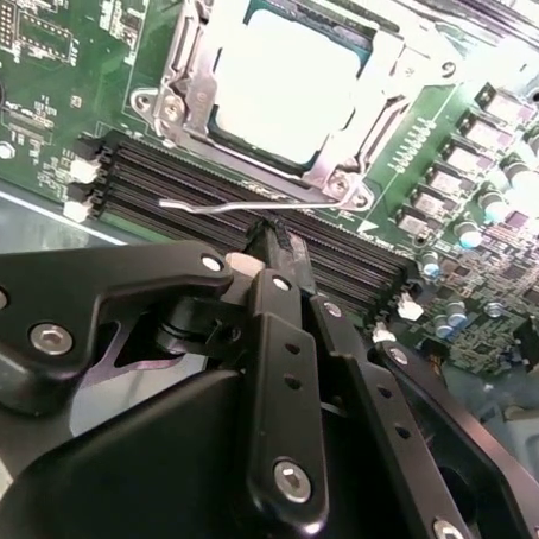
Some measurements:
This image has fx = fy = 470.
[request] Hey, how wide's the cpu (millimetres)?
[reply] ~48 millimeters.
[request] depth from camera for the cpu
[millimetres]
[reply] ~161 millimeters.
